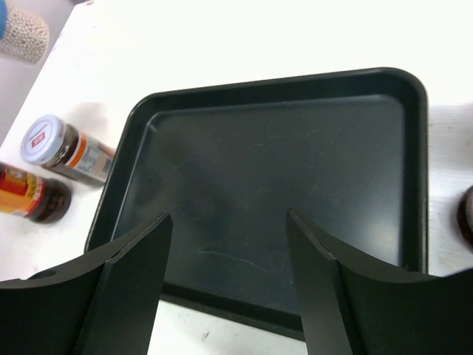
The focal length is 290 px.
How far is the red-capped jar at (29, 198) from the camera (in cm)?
37.1
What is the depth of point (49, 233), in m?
0.411
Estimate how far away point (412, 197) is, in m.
0.229
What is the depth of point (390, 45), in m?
0.296
